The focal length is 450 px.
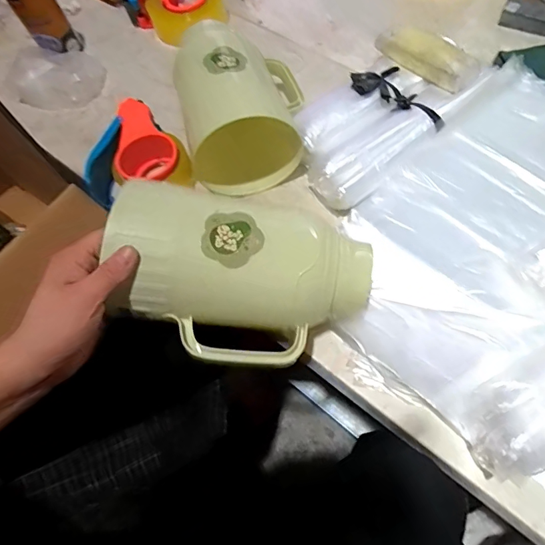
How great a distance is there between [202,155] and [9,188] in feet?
2.415

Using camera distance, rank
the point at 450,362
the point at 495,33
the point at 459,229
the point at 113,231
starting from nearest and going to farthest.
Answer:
the point at 113,231 → the point at 450,362 → the point at 459,229 → the point at 495,33

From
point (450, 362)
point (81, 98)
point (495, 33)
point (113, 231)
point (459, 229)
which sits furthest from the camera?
point (81, 98)

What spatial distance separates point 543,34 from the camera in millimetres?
631

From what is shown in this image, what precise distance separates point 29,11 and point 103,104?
0.185 metres

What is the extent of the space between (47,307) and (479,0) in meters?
0.820

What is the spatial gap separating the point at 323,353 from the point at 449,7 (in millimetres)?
654

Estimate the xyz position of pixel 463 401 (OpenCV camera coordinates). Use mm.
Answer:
(181, 121, 418)

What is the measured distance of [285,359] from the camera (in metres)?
0.435

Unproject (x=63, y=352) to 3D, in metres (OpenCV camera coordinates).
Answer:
(-0.158, 0.059, 0.375)

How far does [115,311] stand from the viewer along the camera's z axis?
1.449ft

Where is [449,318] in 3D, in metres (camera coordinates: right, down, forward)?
(0.194, 0.049, 0.474)

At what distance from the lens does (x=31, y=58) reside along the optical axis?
76.4cm

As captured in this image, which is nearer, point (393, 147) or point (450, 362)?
point (450, 362)

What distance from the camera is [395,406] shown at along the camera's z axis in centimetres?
46.4

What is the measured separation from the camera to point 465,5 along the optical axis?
72.1cm

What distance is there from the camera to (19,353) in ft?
1.226

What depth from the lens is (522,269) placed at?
0.461 m

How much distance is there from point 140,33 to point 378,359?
0.716 meters

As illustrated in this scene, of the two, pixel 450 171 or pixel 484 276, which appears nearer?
pixel 484 276

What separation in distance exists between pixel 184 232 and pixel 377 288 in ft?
0.750

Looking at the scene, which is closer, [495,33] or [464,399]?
[464,399]

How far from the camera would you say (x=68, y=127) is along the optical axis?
0.723 metres
